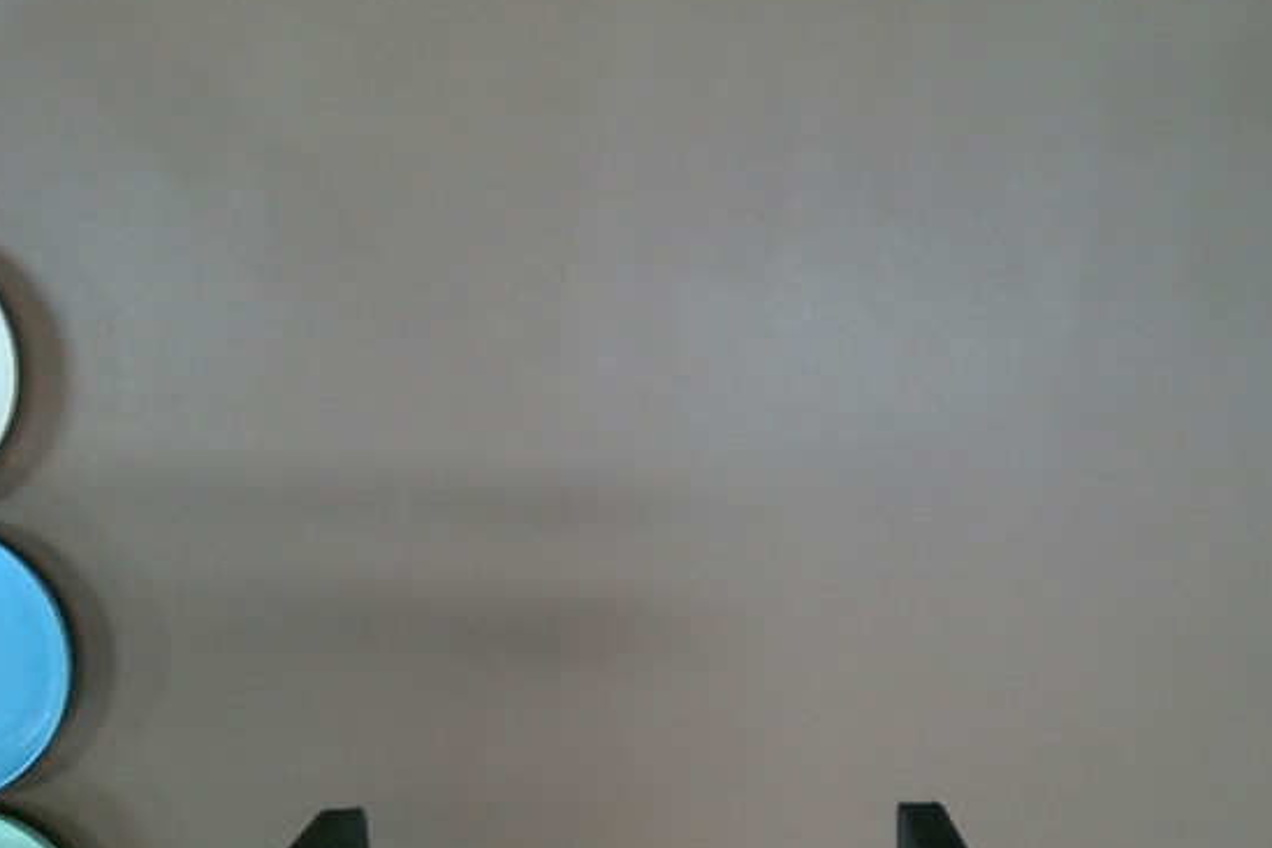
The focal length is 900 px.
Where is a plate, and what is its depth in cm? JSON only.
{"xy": [8, 636], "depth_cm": 60.6}
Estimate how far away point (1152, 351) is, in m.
0.589
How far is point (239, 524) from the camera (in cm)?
61.0
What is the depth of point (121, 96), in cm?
57.6
